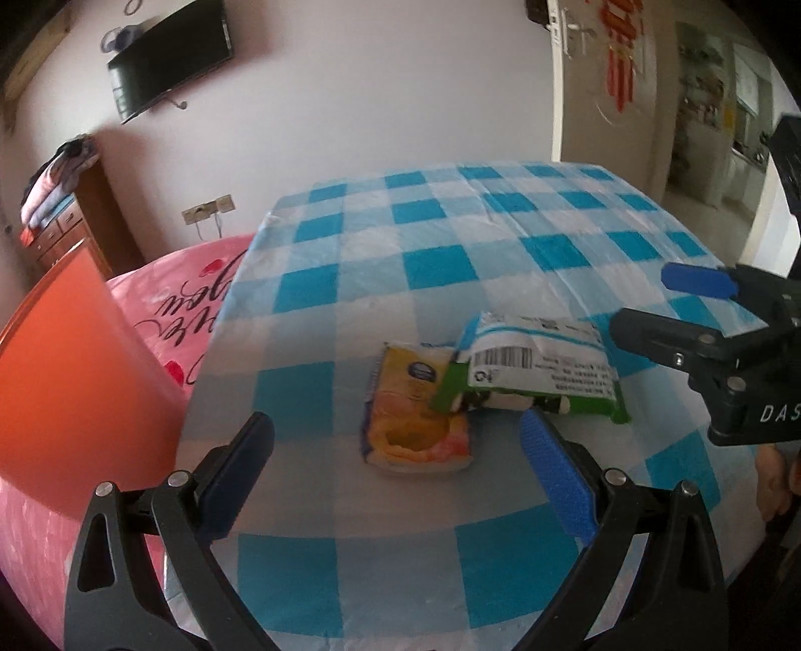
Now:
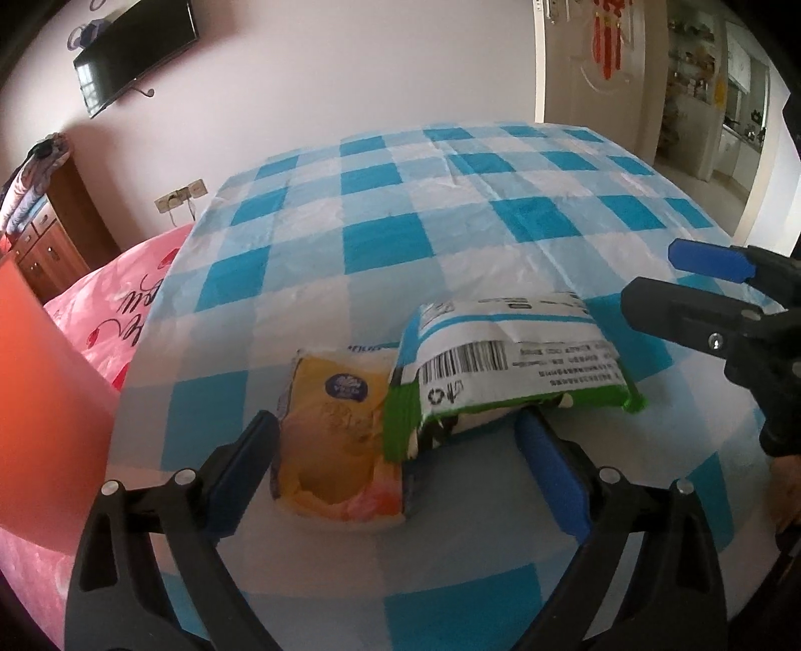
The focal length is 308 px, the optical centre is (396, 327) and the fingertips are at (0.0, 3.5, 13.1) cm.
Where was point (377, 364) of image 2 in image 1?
[441, 357]
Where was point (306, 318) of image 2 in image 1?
[381, 323]
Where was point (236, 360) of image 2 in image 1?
[320, 353]
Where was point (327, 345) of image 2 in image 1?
[405, 341]
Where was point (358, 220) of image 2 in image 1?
[414, 248]
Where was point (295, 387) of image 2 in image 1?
[383, 370]
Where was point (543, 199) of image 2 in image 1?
[561, 236]
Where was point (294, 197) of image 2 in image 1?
[351, 223]
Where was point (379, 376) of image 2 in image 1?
[443, 365]
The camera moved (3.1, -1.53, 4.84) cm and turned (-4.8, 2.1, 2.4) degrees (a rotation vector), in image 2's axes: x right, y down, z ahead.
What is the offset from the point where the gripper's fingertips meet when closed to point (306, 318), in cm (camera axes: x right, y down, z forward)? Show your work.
Match in image 1: (381, 323)
Lens distortion: small
Corrected for the turn = (381, 323) rotated by (4.8, -2.1, -2.4) degrees = (369, 298)
Shift in x = 369 - 306 = 63 px
Pixels from centre = 369 - 396 = -27 px
Depth = (focal length * move right - pixels from centre * move ahead) / shift = (308 * 3.1 - (-27) * 4.84) / 63 = (954.8 - (-130.68)) / 63 = 1085.48 / 63 = 17.2 cm
Right of the camera = (x - centre x) * depth / focal length = (306 - 396) * 17.2 / 308 = -5.0 cm
Down from the camera = (y - centre y) * depth / focal length = (318 - 327) * 17.2 / 308 = -0.5 cm
From the fingertips = (right, down, depth) - fingertips = (-5.0, -0.5, 17.2) - (0.0, 3.5, 13.1) = (-5.0, -4.0, 4.1) cm
If I closed now, would that point be between the fingertips? no
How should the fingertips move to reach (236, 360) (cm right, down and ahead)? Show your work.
Match in image 1: (320, 353)
Lens distortion: too large to triangulate
Estimated depth: about 15.3 cm
Right of the camera: about -8.8 cm
Down from the camera: about 1.8 cm
From the fingertips = (right, down, depth) - fingertips = (-8.8, 1.8, 15.3) - (0.0, 3.5, 13.1) = (-8.8, -1.7, 2.2) cm
If I closed now, would that point be between the fingertips? no
